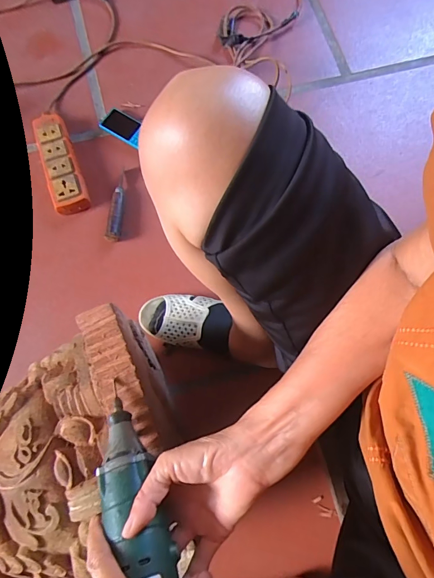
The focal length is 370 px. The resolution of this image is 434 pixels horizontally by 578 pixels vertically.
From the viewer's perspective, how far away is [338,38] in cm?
80.6

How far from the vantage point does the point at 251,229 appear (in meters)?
0.257

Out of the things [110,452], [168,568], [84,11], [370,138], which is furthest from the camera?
[84,11]

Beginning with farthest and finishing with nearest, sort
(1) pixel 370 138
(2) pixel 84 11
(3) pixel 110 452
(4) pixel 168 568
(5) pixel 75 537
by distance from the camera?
(2) pixel 84 11
(1) pixel 370 138
(5) pixel 75 537
(3) pixel 110 452
(4) pixel 168 568

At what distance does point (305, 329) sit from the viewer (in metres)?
0.338

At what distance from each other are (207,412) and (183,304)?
0.185m

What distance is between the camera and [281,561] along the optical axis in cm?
55.0

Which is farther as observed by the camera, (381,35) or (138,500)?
(381,35)

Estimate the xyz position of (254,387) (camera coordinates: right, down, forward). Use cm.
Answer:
(6.3, 16.7, 61.8)

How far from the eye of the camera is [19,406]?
42.3 centimetres

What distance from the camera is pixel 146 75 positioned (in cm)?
77.2

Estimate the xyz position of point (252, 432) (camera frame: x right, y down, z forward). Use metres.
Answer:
(0.030, 0.121, 0.309)

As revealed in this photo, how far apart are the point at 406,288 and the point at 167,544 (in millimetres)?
285

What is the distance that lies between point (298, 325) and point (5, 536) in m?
0.376

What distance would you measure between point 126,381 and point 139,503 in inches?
5.26

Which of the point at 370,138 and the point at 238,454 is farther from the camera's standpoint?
the point at 370,138

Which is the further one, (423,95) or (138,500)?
(423,95)

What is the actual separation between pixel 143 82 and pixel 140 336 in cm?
55.5

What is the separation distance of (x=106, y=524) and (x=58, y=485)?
10.9cm

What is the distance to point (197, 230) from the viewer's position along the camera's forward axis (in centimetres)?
27.3

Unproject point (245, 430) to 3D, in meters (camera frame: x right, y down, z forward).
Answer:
(0.024, 0.120, 0.311)

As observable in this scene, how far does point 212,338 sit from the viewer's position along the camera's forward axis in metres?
0.579

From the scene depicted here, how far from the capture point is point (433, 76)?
0.777m
